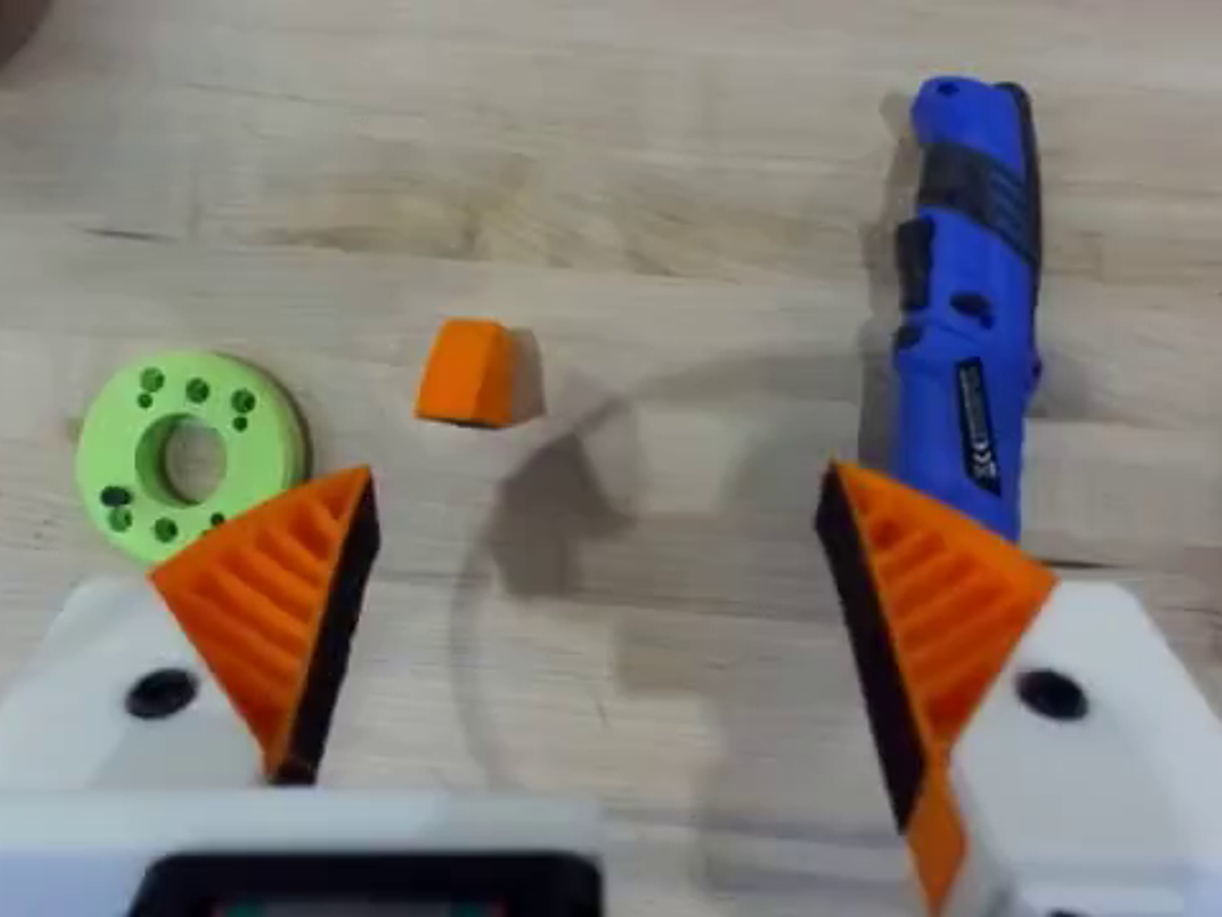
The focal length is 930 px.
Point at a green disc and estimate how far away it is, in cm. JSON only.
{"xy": [179, 385], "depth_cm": 37.4}
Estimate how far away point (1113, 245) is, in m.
0.378
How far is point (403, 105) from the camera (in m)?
0.393
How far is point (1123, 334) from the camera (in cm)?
37.7
